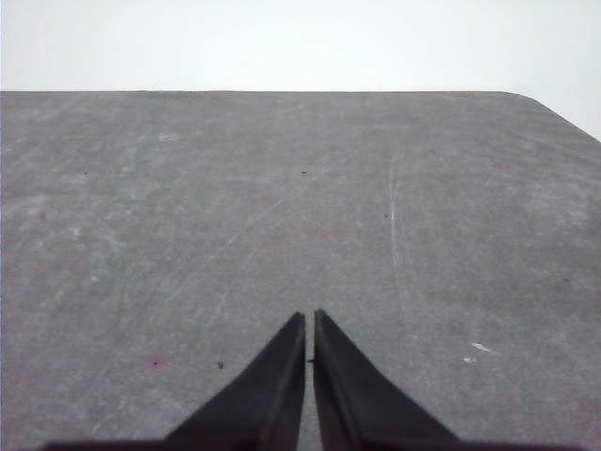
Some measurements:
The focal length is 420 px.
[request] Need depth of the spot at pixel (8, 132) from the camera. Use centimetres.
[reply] 52.8 centimetres.
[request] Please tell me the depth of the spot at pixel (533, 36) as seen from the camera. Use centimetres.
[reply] 65.4 centimetres.
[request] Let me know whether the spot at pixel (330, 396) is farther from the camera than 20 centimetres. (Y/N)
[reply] N.
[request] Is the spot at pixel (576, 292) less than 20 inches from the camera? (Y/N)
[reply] Y.
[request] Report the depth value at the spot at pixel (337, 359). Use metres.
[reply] 0.094 metres.
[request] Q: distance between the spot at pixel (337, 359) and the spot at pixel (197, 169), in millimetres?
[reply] 391 millimetres.
